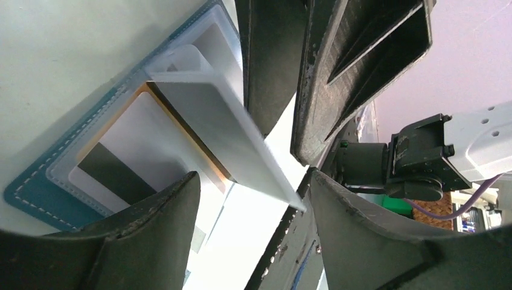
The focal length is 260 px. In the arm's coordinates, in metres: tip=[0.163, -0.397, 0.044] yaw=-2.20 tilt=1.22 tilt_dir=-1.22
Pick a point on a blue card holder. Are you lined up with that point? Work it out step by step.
Blue card holder: at (34, 193)
Where the gripper would land if it went straight down: (217, 174)
Error right in the image ≈ -0.092 m
Error up in the image ≈ 0.000 m
Image right, in the arm's axes = (cos(yaw), sin(yaw)) = (cos(-2.20), sin(-2.20)) = (-0.589, -0.808)
Image up, in the arm's axes = (-sin(yaw), cos(yaw)) = (0.808, -0.589)
Move = error right × image right + error up × image up = -0.092 × (-0.589, -0.808) + 0.000 × (0.808, -0.589) = (0.054, 0.074) m
Target = tip + move = (0.163, -0.397) + (0.054, 0.074) = (0.217, -0.323) m
Length of the move = √(0.054² + 0.074²) = 0.092 m
Lined up (within 0.02 m)? 0.092 ≥ 0.02, so no
